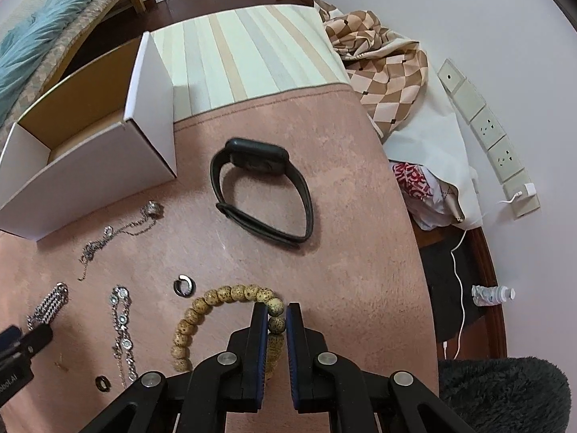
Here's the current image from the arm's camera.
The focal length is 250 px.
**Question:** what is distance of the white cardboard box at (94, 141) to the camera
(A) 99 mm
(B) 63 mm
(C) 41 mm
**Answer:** A

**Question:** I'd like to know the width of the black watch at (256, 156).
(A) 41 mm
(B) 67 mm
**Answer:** B

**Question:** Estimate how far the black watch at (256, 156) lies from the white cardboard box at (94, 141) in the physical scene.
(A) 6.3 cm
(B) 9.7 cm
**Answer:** B

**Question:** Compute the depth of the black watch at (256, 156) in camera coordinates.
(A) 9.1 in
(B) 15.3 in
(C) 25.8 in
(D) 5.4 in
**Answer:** D

